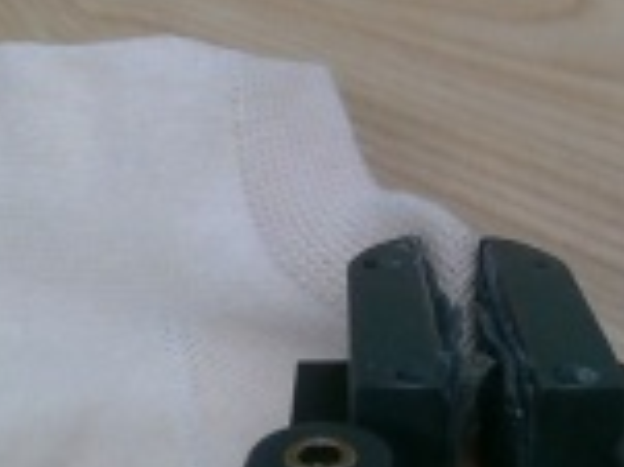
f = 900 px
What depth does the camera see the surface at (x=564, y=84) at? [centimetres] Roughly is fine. That's 16 centimetres.
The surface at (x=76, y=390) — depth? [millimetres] About 116 millimetres from the camera.
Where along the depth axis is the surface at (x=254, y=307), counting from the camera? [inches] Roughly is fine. Close to 4 inches.
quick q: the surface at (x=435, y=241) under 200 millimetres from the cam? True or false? True
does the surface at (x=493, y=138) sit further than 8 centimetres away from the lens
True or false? True
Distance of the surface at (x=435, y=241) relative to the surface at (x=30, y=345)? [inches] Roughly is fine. 2 inches or so.
